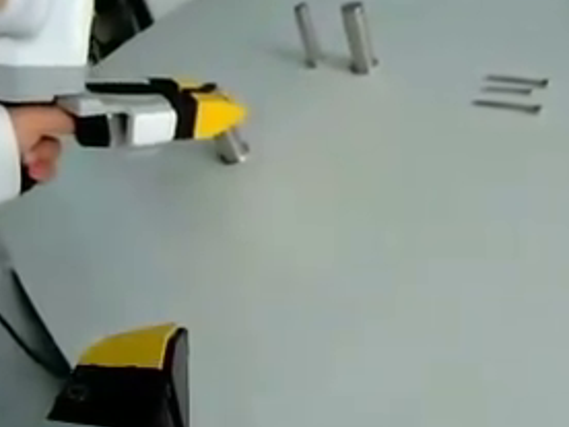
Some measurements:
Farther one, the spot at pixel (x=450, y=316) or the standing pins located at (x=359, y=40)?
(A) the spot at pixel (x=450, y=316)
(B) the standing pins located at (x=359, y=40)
B

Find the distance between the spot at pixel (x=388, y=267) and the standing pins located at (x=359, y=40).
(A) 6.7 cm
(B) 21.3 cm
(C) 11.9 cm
B

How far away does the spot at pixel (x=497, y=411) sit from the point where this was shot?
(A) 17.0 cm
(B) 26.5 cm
A

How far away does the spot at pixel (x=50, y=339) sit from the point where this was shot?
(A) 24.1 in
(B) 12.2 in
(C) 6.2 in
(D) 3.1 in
B

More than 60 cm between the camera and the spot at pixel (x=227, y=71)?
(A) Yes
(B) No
B

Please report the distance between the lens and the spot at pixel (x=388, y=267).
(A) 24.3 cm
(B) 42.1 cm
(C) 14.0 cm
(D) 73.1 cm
A

